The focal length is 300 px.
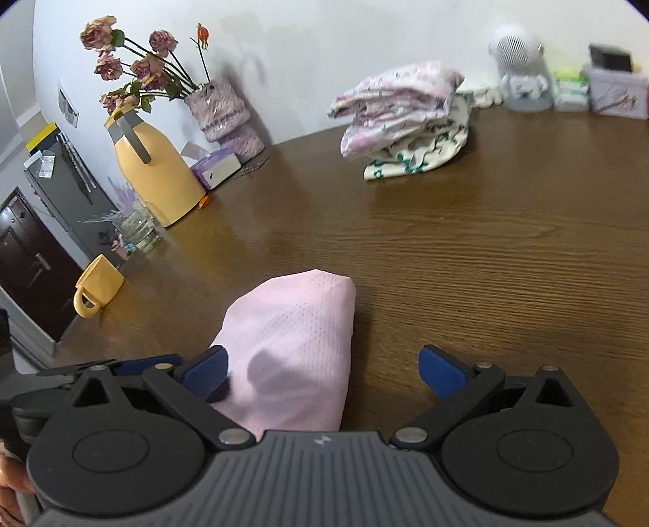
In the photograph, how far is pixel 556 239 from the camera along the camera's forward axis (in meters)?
0.169

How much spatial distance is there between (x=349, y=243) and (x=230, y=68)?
26.30 inches

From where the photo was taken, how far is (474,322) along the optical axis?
0.164 meters

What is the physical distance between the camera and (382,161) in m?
0.342

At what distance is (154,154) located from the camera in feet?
1.814

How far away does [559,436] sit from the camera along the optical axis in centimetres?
4.4

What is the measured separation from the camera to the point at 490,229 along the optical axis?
0.681 feet

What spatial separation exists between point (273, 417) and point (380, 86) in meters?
0.304

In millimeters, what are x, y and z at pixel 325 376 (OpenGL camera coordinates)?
(1, -53, -154)

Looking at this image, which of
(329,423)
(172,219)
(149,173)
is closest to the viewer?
(329,423)

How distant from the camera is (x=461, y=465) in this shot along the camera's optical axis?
0.044m

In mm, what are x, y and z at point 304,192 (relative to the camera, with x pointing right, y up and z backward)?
(-29, 114, -411)

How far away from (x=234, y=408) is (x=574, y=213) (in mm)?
274

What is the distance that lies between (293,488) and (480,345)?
0.144m

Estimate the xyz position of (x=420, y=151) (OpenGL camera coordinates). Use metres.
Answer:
(0.105, 0.137, -0.304)

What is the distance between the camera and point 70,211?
2.047 meters

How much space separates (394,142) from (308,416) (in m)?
0.299

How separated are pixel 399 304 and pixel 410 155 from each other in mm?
192

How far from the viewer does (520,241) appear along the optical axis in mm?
186

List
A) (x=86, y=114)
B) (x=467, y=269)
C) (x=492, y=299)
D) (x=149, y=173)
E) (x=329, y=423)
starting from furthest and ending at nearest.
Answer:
1. (x=86, y=114)
2. (x=149, y=173)
3. (x=467, y=269)
4. (x=492, y=299)
5. (x=329, y=423)

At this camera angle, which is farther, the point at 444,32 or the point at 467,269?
the point at 444,32

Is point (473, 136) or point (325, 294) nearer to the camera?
point (325, 294)
